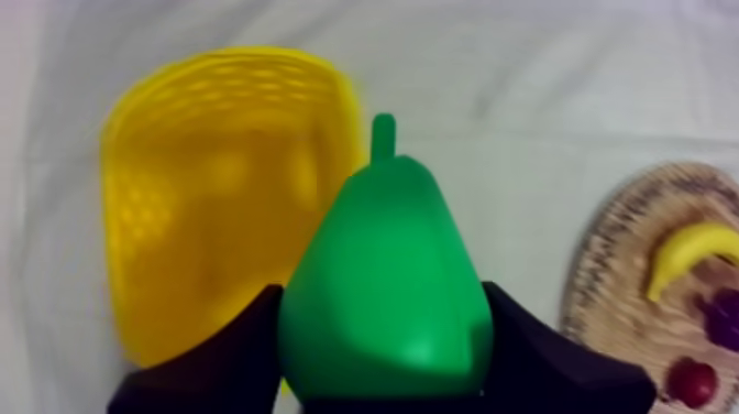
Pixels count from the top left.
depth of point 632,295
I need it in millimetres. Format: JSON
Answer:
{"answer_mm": 361}
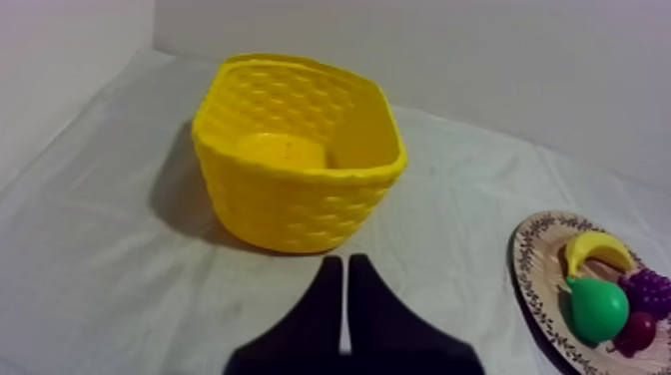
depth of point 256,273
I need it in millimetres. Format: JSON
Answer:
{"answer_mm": 342}
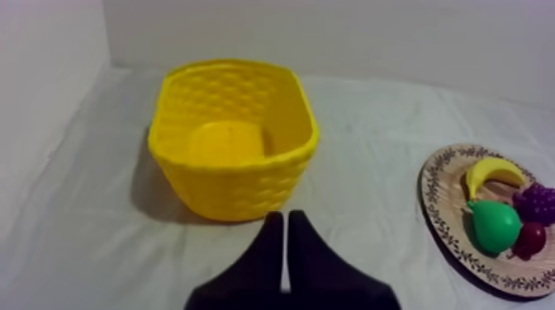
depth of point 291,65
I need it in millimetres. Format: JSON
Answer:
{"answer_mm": 688}
